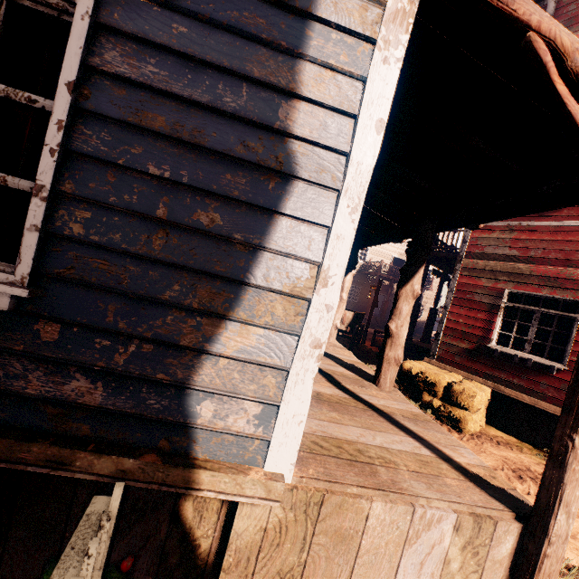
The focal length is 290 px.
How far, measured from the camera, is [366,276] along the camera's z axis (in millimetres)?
28281

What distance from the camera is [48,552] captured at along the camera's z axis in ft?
5.52

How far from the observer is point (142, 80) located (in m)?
1.48

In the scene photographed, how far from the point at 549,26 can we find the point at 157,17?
210cm

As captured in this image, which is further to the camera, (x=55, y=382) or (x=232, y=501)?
(x=232, y=501)

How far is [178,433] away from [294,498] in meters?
0.79

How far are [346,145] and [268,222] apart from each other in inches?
24.5

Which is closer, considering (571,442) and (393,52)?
(393,52)

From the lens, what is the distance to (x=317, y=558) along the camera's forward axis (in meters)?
1.77

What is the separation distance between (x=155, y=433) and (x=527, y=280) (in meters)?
8.40

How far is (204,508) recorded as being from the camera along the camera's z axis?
1.79m

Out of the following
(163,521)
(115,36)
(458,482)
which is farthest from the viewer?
(458,482)

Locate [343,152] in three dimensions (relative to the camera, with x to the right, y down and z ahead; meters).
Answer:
(0.31, -0.78, 1.64)

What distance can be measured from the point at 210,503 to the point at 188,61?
8.31 ft

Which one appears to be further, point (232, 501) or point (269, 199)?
point (232, 501)

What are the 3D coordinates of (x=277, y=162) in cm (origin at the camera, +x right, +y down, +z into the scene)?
(-7, -70, 160)

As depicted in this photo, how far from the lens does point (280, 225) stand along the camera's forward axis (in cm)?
163

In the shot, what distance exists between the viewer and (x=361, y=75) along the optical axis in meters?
1.62

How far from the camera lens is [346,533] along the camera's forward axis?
1789mm

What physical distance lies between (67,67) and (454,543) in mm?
3521

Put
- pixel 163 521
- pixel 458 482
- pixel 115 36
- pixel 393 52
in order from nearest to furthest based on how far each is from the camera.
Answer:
pixel 115 36 → pixel 393 52 → pixel 163 521 → pixel 458 482

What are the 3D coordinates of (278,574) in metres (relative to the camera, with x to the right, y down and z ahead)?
(-0.07, 1.72, 1.75)

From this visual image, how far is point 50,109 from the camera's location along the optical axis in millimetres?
1490
